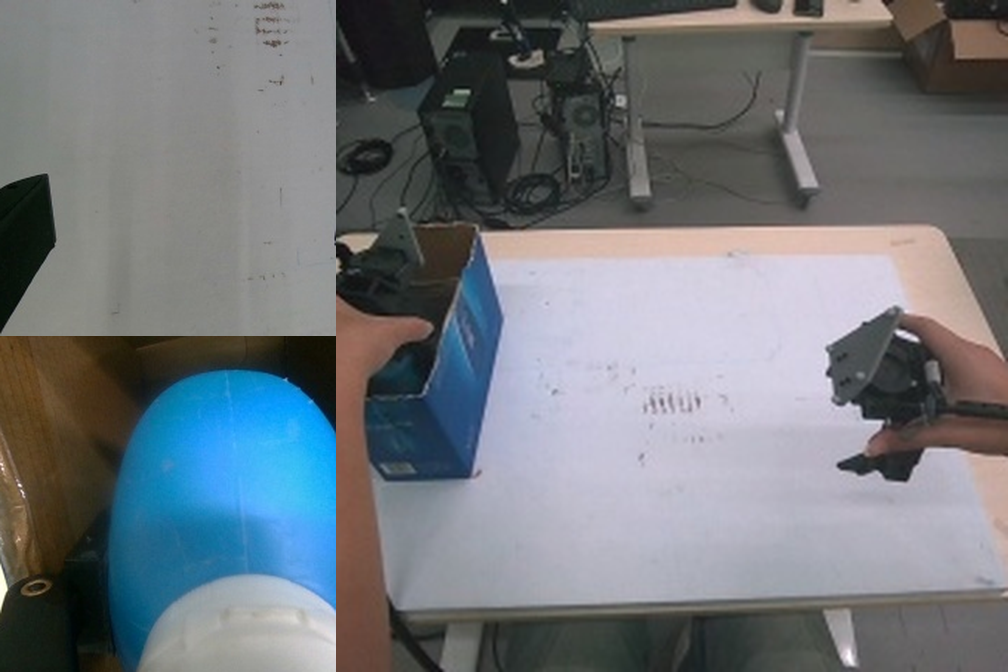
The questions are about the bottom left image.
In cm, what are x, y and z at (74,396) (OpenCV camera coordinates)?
(-2.9, -3.4, 10.2)

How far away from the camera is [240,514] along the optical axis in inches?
2.72

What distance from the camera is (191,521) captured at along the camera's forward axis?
71 millimetres

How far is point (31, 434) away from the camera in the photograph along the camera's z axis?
0.079 m

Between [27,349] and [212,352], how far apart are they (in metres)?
0.148

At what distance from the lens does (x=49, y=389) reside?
0.088 m

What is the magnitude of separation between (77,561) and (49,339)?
0.202ft

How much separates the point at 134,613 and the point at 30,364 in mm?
65

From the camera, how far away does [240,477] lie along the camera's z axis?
2.79 inches

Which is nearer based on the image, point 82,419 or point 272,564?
point 272,564

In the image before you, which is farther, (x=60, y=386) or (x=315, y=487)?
(x=60, y=386)

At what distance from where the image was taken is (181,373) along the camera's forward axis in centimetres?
20.6

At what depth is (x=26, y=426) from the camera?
0.250 ft

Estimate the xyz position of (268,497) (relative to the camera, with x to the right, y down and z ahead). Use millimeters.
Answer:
(22, -1, 70)

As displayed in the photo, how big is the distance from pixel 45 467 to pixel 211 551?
0.139 feet

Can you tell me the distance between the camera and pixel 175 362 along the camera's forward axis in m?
0.204

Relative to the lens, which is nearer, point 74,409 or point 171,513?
point 171,513

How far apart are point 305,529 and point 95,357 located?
0.100 m

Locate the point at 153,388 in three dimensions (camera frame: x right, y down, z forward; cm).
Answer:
(-0.9, -7.5, 20.9)

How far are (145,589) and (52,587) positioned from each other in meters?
0.021

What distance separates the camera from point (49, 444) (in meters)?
0.086
